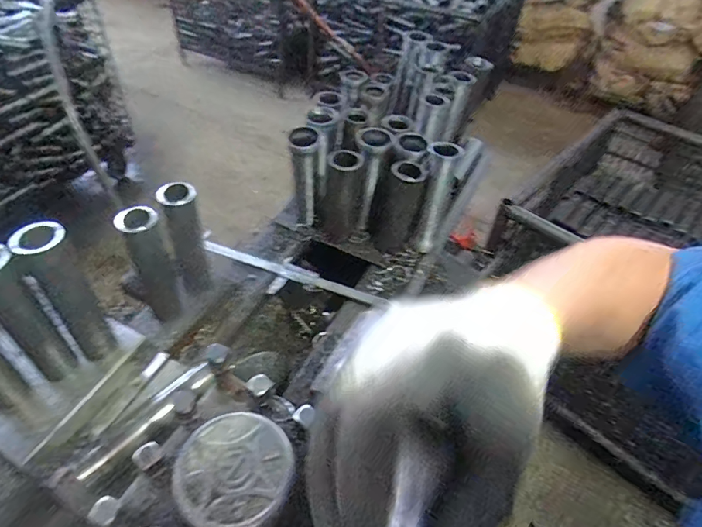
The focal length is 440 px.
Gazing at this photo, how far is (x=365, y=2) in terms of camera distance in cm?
228.9

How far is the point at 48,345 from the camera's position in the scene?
0.48m

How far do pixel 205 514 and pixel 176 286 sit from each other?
1.406 feet

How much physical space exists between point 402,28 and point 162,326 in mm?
2258

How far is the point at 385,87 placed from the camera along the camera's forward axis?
2.883 feet

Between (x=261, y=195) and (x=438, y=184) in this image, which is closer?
(x=438, y=184)

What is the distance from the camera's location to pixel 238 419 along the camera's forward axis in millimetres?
324

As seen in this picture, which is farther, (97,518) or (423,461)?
(97,518)

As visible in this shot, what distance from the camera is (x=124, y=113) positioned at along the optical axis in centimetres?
199.1

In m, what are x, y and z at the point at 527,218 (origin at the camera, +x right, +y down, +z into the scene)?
(0.448, -0.117, 1.184)

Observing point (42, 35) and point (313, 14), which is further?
point (313, 14)

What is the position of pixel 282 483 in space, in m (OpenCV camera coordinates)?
(-0.047, 0.149, 0.299)

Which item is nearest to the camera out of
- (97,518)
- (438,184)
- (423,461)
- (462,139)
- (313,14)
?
(423,461)

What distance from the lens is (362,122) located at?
30.39 inches

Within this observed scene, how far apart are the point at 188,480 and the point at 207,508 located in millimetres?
24

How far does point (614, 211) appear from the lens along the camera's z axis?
5.186ft

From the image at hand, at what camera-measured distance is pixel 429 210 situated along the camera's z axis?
756 millimetres

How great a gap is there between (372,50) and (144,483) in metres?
2.70

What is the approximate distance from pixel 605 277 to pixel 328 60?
2627 mm

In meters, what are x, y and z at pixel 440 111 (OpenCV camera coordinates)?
(0.163, -0.282, 0.839)

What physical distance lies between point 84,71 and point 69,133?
272 mm

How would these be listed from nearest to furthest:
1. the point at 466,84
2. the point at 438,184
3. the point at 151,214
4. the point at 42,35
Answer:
the point at 151,214, the point at 438,184, the point at 466,84, the point at 42,35

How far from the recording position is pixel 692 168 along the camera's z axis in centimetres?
171.5
